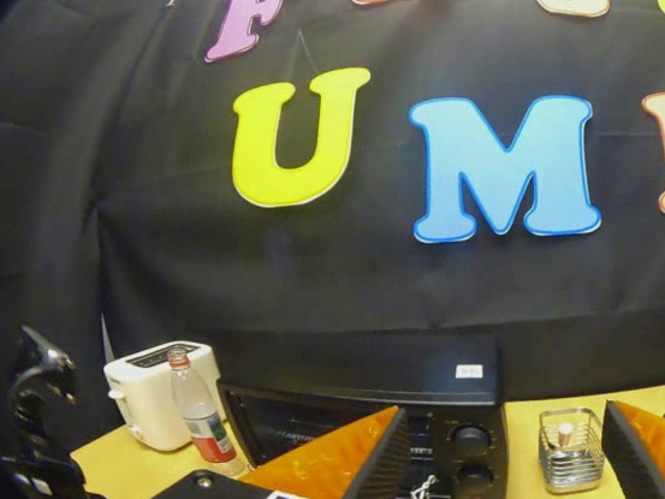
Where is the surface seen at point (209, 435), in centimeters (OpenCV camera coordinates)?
(-19.9, 27.5, 46.6)

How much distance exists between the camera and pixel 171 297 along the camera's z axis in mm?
909

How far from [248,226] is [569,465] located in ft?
2.509

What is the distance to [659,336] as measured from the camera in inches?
20.10

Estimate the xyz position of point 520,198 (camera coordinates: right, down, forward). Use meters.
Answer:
(0.332, -0.106, 0.629)

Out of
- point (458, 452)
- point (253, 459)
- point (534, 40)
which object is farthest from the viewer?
point (534, 40)

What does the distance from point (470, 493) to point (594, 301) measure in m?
0.469

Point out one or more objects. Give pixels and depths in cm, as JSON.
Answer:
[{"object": "oven", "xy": [468, 440], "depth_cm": 30.8}]

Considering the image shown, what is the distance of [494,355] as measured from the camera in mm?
423

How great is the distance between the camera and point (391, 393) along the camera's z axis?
359mm

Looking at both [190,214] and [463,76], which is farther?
[190,214]

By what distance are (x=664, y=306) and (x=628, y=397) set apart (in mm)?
215

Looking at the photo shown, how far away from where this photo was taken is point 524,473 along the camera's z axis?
38.5 cm

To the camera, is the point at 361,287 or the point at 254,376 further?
the point at 361,287

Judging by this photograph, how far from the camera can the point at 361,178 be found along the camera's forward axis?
74.3 centimetres

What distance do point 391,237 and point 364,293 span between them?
5.30 inches

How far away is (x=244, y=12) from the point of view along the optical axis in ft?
2.985

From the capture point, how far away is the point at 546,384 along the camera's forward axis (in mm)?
606
